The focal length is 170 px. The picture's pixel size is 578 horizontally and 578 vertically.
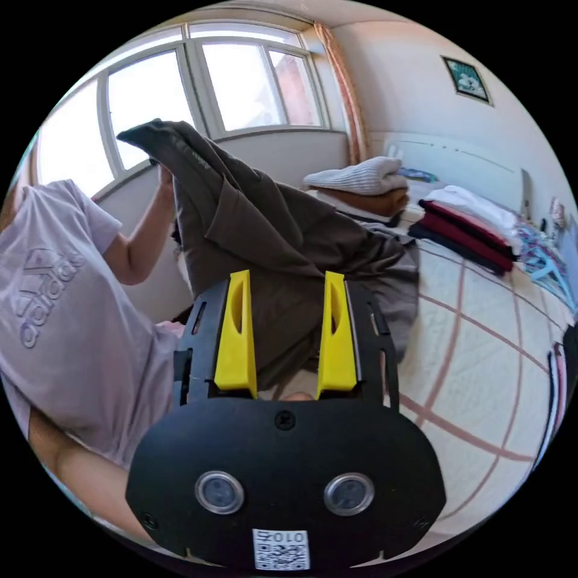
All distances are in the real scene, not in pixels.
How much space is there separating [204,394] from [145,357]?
30.3cm

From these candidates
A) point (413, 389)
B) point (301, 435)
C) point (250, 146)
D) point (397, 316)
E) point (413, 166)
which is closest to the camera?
point (301, 435)

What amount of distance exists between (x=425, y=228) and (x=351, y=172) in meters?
0.29

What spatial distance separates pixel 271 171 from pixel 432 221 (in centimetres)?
114.3

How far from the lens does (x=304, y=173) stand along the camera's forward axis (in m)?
1.23

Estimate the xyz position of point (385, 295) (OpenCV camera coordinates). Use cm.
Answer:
(16.9, -0.1, 27.1)

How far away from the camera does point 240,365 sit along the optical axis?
0.07m

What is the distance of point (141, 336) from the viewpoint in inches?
9.85

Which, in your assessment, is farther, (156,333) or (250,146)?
(250,146)

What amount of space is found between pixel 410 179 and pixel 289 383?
6.121ft

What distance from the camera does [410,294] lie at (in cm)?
25.5

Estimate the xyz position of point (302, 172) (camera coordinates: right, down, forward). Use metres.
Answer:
(0.111, -1.050, 1.220)

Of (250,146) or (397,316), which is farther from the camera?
(250,146)

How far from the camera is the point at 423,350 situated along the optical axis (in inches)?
7.44

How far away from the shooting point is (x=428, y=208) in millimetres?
336

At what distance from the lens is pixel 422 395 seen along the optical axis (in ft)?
0.49

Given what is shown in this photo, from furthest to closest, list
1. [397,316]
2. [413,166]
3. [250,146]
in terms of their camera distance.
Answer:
[413,166]
[250,146]
[397,316]

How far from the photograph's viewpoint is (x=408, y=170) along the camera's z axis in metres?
1.19

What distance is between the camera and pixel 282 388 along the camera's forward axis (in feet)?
0.71

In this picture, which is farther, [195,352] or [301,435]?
[195,352]

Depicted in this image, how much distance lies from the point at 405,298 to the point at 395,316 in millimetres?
47

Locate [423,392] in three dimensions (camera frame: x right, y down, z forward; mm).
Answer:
(171, 123, 152)
